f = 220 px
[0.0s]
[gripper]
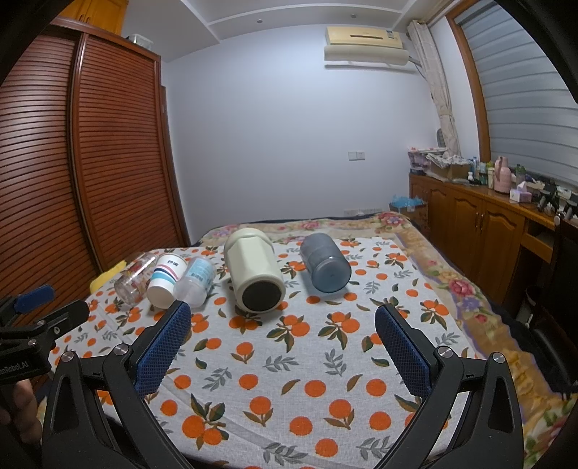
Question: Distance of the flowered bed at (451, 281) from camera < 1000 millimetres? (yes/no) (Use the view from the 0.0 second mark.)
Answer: yes

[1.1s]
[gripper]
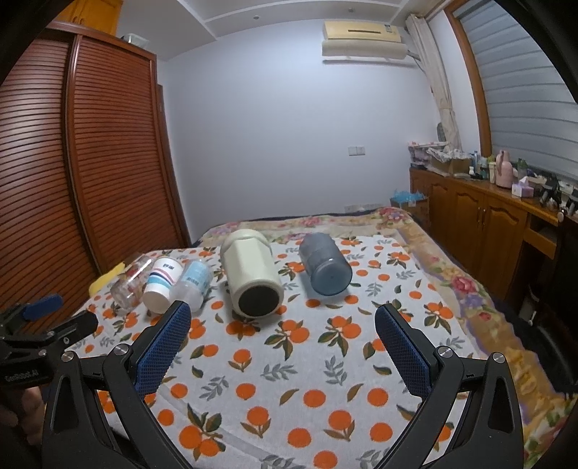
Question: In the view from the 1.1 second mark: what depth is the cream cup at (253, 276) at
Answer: 273 millimetres

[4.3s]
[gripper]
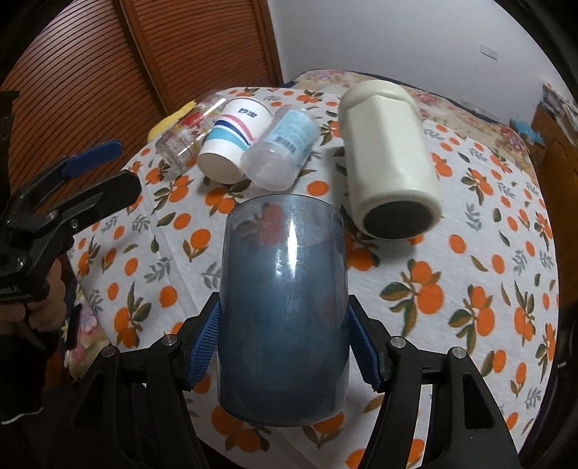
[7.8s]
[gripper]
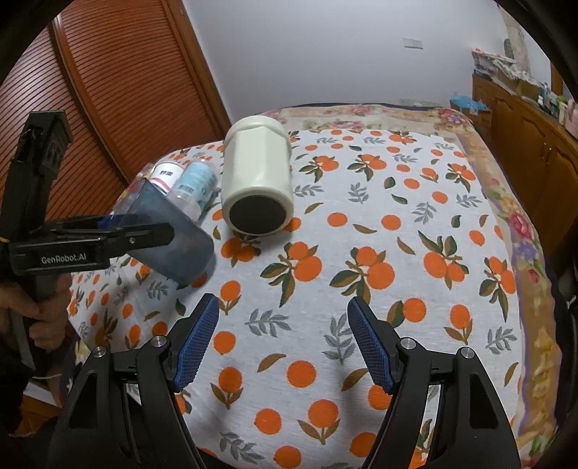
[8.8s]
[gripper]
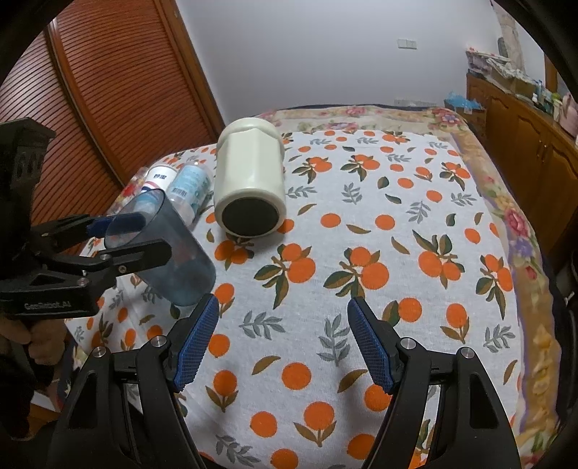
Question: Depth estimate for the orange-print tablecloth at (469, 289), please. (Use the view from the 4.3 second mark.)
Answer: 137 millimetres

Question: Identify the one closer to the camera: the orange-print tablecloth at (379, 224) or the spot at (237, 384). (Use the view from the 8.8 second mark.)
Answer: the spot at (237, 384)

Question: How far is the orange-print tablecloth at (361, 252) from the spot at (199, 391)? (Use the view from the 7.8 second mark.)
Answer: 188 millimetres

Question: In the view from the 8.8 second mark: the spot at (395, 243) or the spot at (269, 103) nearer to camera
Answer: the spot at (395, 243)

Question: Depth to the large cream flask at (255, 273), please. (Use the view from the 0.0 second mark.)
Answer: 285 millimetres

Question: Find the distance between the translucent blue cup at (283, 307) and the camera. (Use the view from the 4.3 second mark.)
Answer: 85 millimetres

